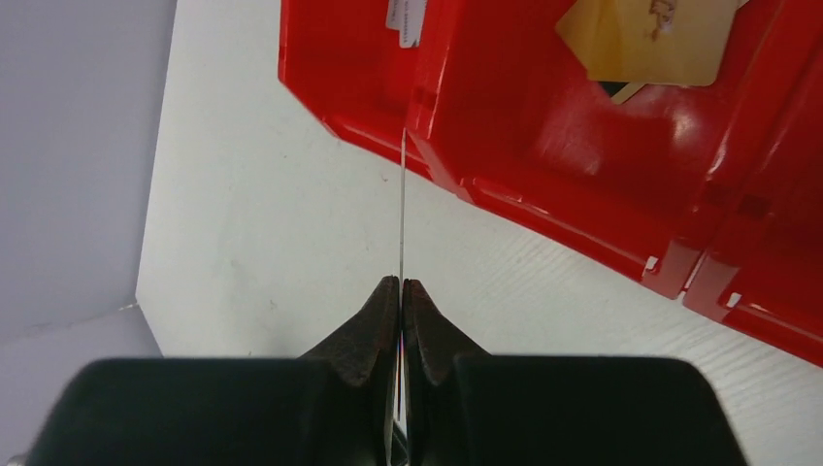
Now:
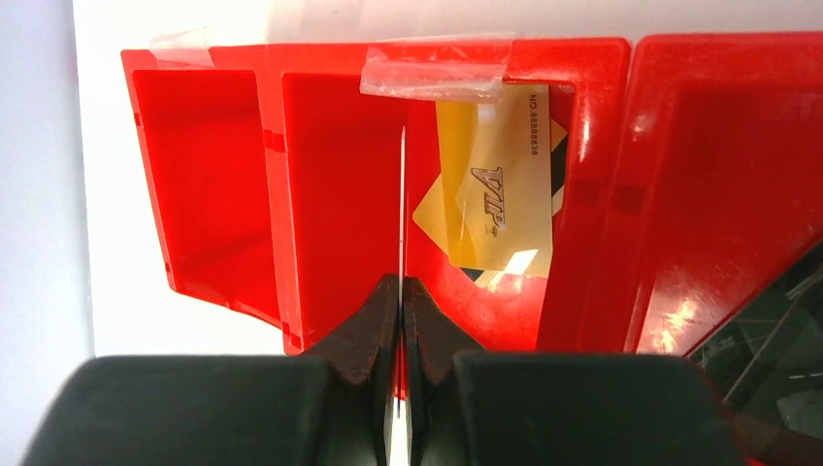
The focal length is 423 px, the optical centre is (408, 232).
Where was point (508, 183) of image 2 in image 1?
out of view
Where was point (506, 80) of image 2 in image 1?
out of view
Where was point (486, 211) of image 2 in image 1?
[651, 10]
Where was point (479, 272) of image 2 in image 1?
[622, 85]
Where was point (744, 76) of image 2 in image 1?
out of view
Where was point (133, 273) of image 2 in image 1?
[206, 122]
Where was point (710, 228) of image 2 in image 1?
out of view
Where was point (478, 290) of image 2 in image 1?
[613, 109]
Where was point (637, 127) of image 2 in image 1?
out of view
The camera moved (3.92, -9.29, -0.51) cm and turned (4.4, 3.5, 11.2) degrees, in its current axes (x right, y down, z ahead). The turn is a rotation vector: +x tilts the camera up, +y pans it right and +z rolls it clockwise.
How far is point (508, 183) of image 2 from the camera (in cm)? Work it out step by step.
In image 1: out of view, so can't triangulate
Depth ~ 19.5 cm
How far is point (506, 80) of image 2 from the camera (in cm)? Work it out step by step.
In image 1: out of view, so can't triangulate
Depth ~ 10.5 cm
